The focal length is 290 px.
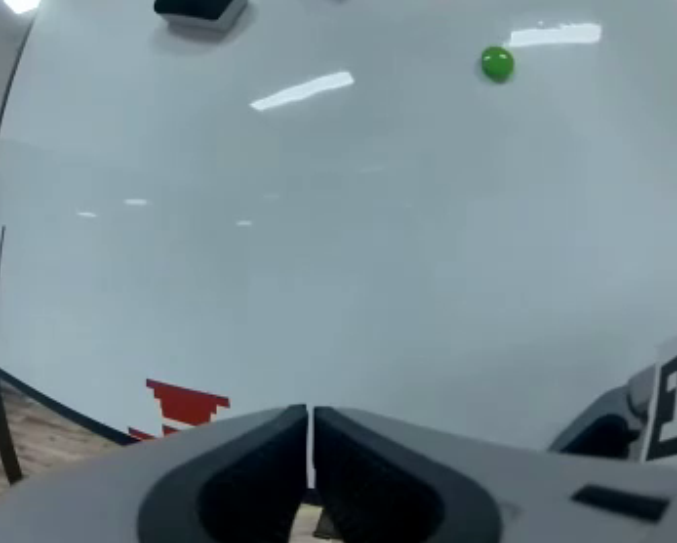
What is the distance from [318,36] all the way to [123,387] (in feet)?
1.462

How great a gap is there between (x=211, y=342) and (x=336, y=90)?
26.5 cm

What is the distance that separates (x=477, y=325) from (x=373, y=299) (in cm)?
8.6

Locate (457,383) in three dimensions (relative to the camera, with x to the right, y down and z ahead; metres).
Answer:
(0.099, 0.093, 0.231)

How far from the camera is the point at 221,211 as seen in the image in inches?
10.26

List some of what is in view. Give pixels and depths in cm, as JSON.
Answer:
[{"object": "whiteboard", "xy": [371, 231], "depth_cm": 24.0}]

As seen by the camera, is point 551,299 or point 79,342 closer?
point 551,299

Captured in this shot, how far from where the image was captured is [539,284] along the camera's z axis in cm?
21.9

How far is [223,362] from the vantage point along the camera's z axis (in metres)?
0.264

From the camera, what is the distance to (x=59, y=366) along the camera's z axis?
311 millimetres

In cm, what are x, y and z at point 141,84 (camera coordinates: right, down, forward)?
(-23.7, -22.9, 27.6)

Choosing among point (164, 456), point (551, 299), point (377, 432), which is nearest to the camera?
point (164, 456)

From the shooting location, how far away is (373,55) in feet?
0.768

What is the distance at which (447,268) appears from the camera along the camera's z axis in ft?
0.756

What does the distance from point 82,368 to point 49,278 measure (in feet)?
0.464

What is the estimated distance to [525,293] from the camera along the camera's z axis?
0.724 feet

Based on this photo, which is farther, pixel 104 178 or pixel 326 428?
pixel 104 178

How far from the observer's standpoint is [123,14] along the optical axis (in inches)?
11.14
